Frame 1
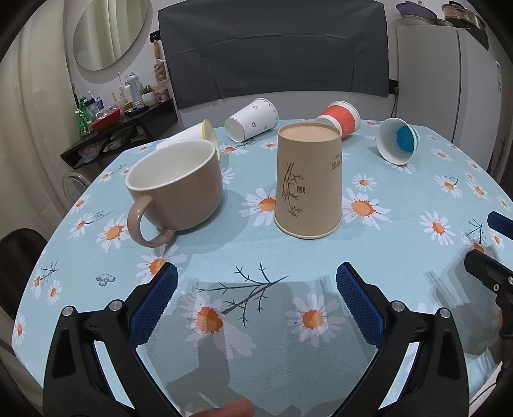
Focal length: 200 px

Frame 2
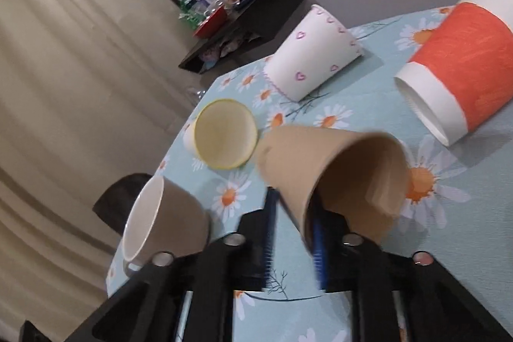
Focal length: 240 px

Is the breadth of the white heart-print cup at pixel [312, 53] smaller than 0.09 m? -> yes
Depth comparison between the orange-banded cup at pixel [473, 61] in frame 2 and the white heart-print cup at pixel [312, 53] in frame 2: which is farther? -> the white heart-print cup
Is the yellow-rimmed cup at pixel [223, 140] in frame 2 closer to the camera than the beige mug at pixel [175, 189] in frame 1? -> no
